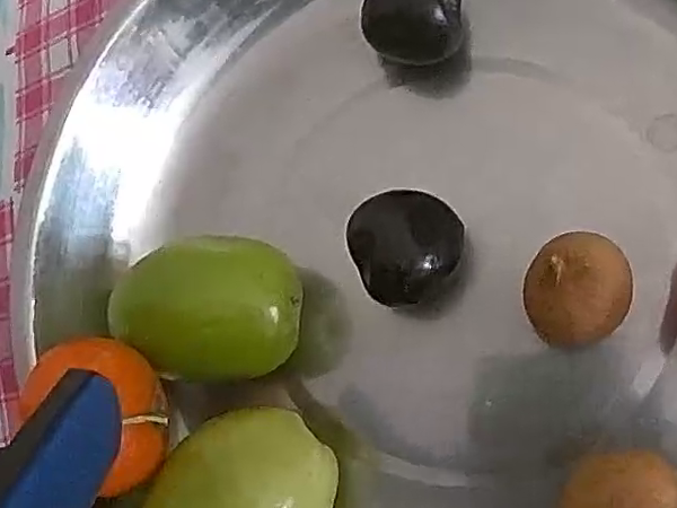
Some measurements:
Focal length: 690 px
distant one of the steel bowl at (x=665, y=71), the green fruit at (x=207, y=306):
the steel bowl
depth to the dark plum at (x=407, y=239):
6.1 in
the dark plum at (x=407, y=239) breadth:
1.0 in
